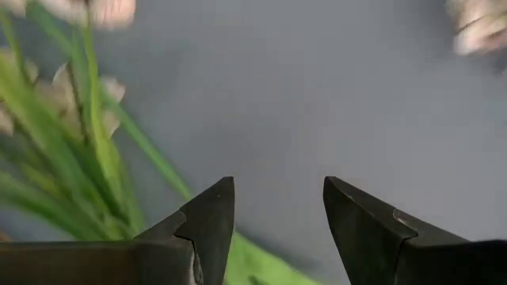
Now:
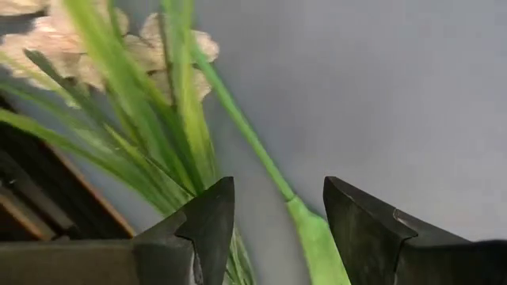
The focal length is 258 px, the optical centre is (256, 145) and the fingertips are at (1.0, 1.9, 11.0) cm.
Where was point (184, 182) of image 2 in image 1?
[99, 205]
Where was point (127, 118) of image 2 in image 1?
[39, 153]
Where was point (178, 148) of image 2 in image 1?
[91, 175]
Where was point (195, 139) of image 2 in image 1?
[108, 165]
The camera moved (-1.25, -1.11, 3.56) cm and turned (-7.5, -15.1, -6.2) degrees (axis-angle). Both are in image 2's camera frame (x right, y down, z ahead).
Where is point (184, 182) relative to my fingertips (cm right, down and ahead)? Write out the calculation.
Same point in image 1: (99, 205)
Lens distortion: small
Corrected for the turn = (99, 205) rotated by (7.5, 15.1, 6.2) degrees = (180, 154)
Disparity in y = 154 - 182 = -28 px
Pixels from centre = 154 - 145 = 9 px
Depth = (focal length * move down - pixels from centre * move ahead) / disparity = (258 * (-1.11) - 9 * 3.56) / (-28) = (-286.38 - 32.04) / (-28) = -318.42 / (-28) = 11.4 cm
Right of the camera = (x - centre x) * depth / focal length = (184 - 256) * 11.4 / 258 = -3.2 cm
Down from the camera = (y - centre y) * depth / focal length = (182 - 145) * 11.4 / 258 = 1.6 cm
From the fingertips = (right, down, depth) - fingertips = (-3.2, 1.6, 11.4) - (1.0, 1.9, 11.0) = (-4.2, -0.3, 0.4) cm
If I closed now, would that point be between the fingertips? maybe
